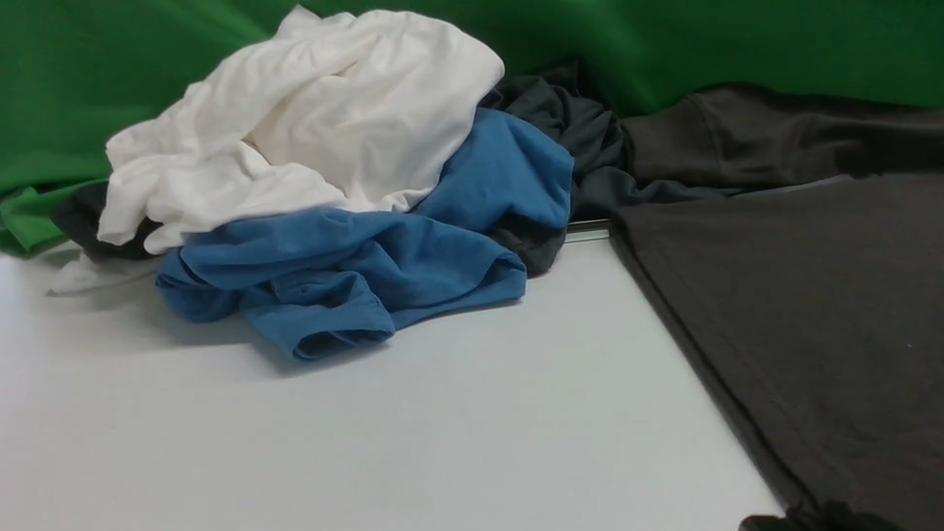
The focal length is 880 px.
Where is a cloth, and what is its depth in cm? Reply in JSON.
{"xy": [333, 275], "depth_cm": 46.0}
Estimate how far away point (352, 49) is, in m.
0.525
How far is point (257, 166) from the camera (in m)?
0.484
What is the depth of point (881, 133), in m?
0.588
